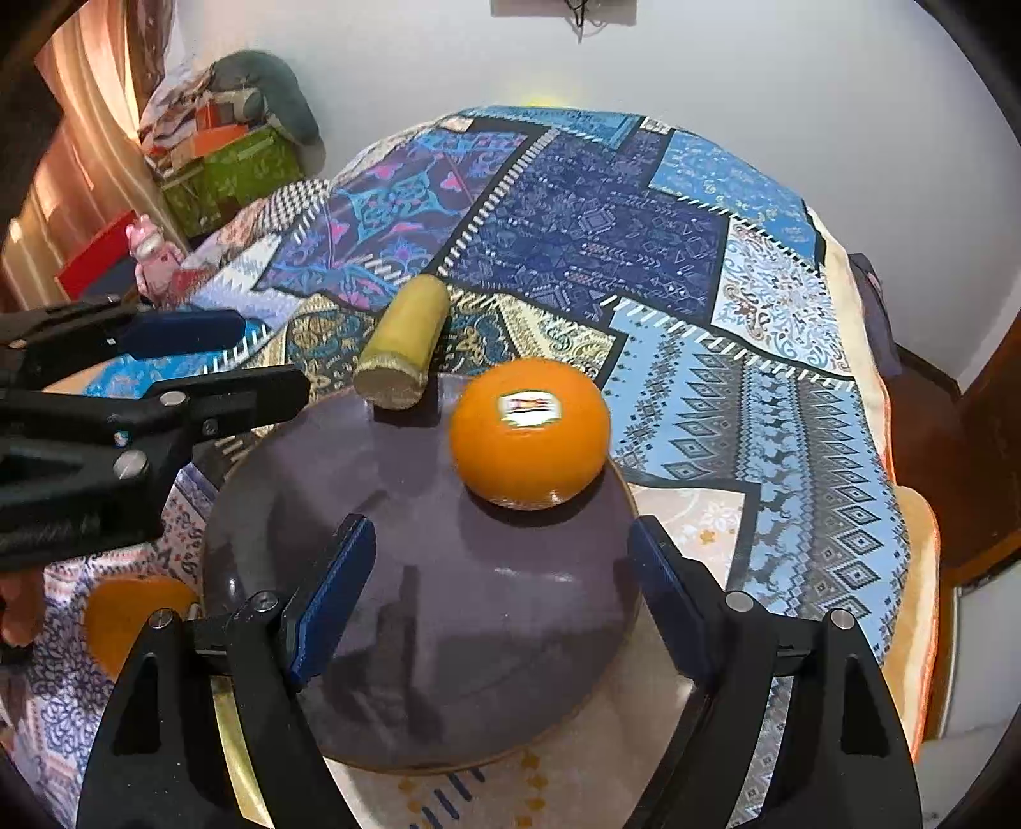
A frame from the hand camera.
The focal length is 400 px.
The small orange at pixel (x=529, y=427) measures 6.1 centimeters across.
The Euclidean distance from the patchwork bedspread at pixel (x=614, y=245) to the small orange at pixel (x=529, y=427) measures 22.0 centimeters.
